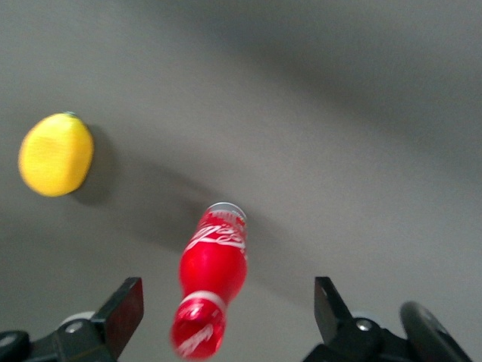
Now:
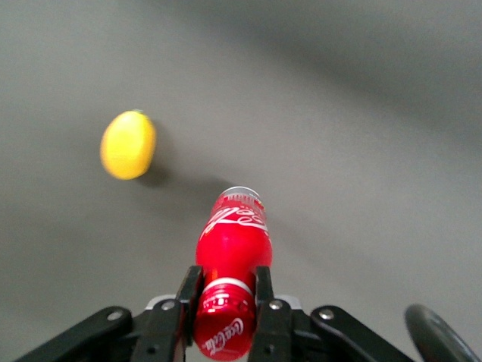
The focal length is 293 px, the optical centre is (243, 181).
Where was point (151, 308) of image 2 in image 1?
on the gripper
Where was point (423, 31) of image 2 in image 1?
[416, 30]
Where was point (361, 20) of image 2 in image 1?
[343, 11]
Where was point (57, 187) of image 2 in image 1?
out of view
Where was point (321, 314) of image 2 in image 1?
on the gripper
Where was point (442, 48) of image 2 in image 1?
[437, 52]
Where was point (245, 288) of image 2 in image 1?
moved
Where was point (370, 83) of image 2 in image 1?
[351, 89]
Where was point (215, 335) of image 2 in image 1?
moved
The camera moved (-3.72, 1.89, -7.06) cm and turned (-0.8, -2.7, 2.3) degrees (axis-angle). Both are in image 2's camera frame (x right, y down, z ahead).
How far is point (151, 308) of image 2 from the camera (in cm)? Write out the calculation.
Match in image 1: it moves with the camera, so can't triangulate
Estimated depth ≈ 11.1 cm
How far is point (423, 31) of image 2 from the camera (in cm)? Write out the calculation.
Match in image 1: (416, 30)
Lens distortion: small
With the camera's turn undone = (416, 30) rotated by (0.8, 2.7, -2.3) degrees = (430, 13)
Shift in y = 13 - 31 = -18 px
Pixels from centre = 13 - 181 = -168 px
Depth = (focal length × move down - pixels from centre × move ahead) / shift = (293 × 1.89 - (-168) × (-7.06)) / (-18) = (553.77 - 1186.08) / (-18) = -632.31 / (-18) = 35.1 cm
